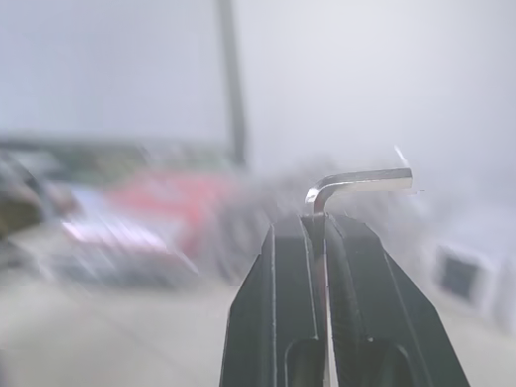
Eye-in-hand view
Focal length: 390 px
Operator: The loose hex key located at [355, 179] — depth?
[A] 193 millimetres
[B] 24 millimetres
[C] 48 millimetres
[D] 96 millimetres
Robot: D
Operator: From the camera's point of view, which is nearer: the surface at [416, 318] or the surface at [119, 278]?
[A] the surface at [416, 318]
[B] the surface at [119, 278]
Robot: A
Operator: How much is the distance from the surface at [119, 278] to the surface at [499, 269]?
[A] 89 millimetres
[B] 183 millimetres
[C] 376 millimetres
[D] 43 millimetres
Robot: C
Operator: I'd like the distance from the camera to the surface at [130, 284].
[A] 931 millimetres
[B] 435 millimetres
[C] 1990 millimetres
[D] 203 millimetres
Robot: B
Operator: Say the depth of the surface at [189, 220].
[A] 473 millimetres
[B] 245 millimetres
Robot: A
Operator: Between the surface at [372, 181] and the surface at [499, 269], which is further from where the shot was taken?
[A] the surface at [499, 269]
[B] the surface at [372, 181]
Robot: A
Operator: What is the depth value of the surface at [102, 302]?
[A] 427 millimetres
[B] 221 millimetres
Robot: A
